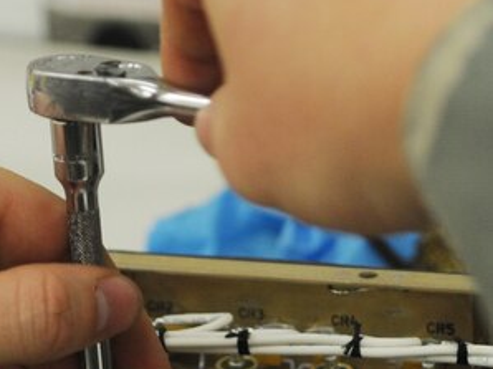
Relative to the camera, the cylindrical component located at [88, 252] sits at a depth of 34.1 in.
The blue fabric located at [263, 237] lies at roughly 59.5 in from the camera.
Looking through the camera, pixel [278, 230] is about 59.5 in away.
